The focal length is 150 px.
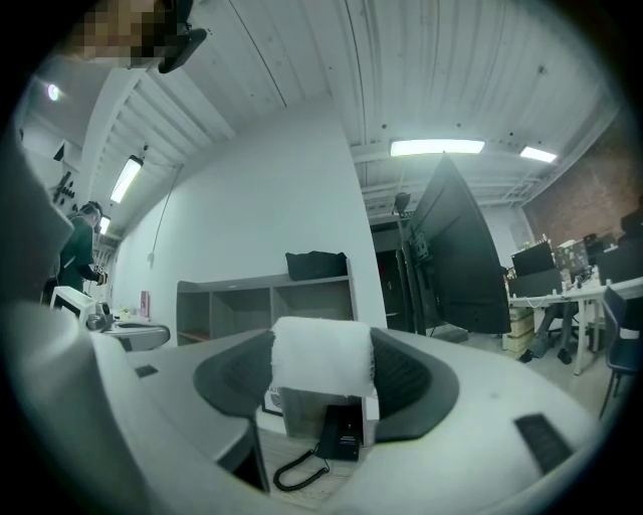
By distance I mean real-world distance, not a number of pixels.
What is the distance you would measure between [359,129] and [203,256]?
74.96 inches

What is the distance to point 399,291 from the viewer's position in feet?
11.311

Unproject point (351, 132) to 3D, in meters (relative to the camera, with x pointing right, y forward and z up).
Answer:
(0.292, 1.454, 1.350)

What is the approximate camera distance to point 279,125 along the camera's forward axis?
99.3 cm

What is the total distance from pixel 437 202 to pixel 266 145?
114.5 cm

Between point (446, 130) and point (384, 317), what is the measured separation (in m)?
2.293

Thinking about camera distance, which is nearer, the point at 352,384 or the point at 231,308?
the point at 352,384

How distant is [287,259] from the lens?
0.554m

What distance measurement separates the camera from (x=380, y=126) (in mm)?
1363

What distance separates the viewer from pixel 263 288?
0.495 m

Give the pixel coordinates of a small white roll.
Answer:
(323, 365)

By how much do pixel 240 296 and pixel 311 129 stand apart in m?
1.093

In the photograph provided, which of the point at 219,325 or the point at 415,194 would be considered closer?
the point at 219,325

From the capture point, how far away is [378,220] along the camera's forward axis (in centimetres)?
319.7

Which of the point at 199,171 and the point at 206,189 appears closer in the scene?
the point at 206,189

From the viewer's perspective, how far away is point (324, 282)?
0.454 metres

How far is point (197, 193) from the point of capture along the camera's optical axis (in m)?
0.999

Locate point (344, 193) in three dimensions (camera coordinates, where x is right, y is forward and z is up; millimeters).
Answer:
(85, 664, 262)
